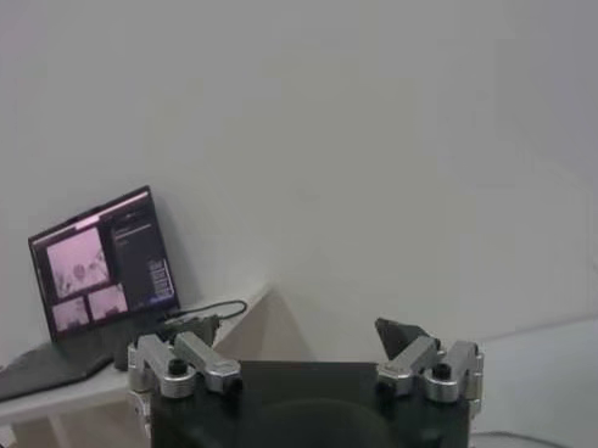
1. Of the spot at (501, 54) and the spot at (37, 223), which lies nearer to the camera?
The spot at (501, 54)
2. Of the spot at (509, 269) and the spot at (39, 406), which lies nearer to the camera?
The spot at (39, 406)
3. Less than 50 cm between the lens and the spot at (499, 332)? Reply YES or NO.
NO
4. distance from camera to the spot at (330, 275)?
74.6 cm
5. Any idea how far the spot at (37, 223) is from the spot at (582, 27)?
116.3 cm
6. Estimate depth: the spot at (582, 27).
59.1 cm
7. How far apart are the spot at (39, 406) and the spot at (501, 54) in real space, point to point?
82.8 cm
